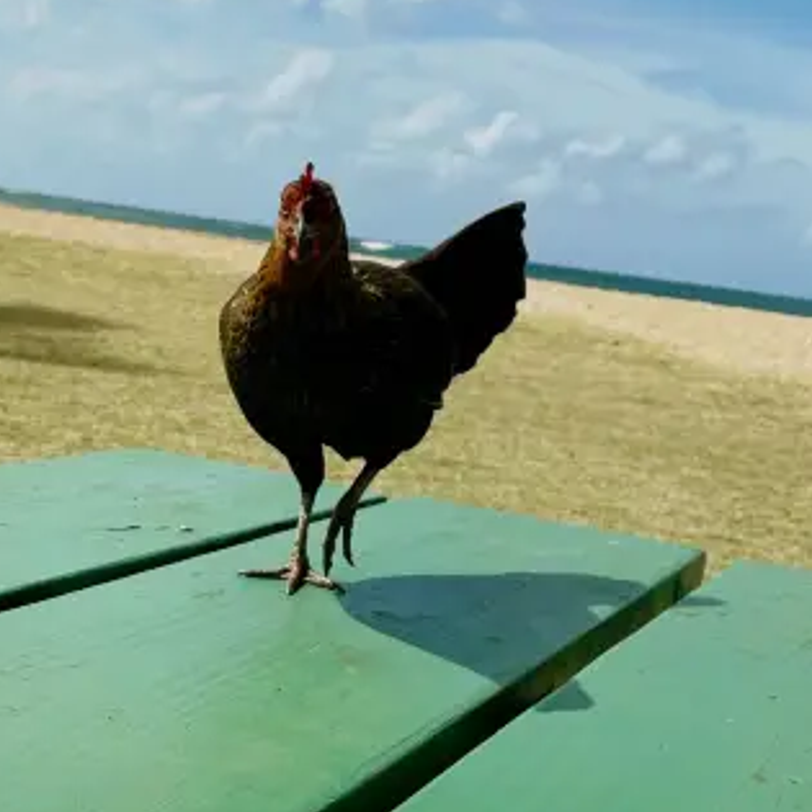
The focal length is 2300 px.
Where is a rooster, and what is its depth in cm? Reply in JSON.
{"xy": [359, 346], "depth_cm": 182.8}
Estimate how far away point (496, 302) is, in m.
2.08
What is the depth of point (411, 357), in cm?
186.8
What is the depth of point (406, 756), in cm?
148.1
